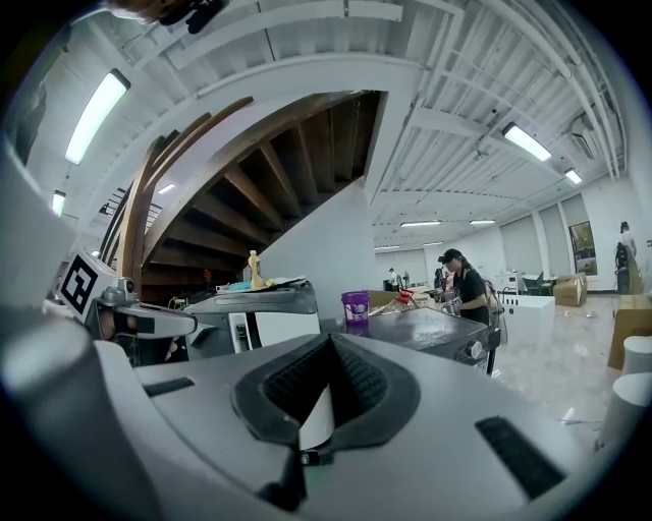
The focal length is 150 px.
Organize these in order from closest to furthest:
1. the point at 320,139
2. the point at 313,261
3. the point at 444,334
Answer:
the point at 444,334, the point at 320,139, the point at 313,261

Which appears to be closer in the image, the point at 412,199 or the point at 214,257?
the point at 214,257

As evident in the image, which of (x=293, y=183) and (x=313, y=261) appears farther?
(x=313, y=261)

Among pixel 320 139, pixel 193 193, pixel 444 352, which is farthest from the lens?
pixel 320 139

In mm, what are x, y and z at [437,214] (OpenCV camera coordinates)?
(2985, -1275, 3696)

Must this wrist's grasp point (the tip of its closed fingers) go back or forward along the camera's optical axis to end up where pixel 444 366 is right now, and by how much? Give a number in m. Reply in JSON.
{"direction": "back", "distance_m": 0.061}

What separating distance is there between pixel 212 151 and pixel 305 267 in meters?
1.478

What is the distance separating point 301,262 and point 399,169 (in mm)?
2009

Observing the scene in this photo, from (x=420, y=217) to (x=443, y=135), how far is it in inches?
108.16

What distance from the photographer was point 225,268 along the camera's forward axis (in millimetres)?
1698

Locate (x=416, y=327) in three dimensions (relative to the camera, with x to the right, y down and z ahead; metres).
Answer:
(0.406, 0.316, 0.640)

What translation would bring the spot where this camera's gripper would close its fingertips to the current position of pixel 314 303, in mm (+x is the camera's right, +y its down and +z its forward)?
(-73, 173, 671)

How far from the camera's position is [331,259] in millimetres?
1928

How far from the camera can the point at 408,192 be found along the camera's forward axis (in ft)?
8.915

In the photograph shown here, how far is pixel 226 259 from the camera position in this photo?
1728 mm

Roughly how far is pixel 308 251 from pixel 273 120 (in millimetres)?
1406

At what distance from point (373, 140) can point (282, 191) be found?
1088mm

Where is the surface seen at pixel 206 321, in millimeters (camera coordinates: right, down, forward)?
(-532, 263, 536)

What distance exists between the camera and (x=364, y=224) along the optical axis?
6.646ft

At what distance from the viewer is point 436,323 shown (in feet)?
2.079

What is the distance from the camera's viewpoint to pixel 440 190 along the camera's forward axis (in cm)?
261.0

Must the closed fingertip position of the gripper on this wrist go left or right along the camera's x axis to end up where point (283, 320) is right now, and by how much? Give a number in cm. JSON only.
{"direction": "left", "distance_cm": 18.5}

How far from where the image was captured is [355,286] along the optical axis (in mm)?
1935

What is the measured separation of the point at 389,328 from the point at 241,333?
66.7 centimetres

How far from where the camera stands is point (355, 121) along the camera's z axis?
106.2 cm

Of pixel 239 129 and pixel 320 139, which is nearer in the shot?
pixel 239 129

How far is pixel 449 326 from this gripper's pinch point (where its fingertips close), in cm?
74.4
